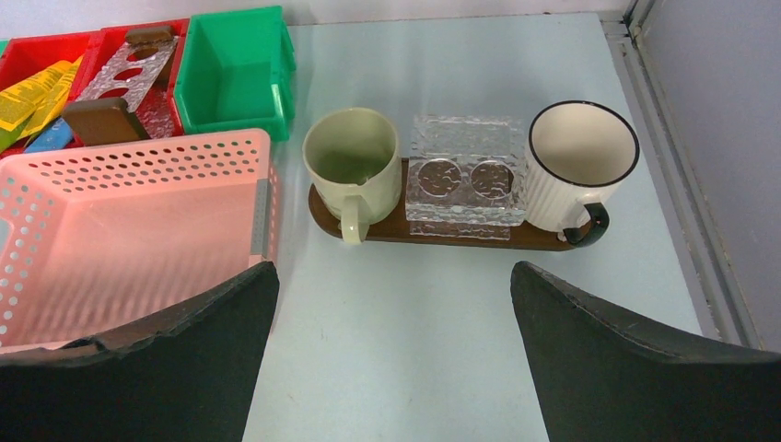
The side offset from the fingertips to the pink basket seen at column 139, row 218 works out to 30.0 cm to the left.
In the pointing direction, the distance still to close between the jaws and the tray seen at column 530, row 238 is 15.5 cm.
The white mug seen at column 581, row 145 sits 36.2 cm from the camera.
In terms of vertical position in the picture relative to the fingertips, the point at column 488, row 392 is further down.
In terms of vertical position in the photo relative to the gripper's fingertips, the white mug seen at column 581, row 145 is further up.
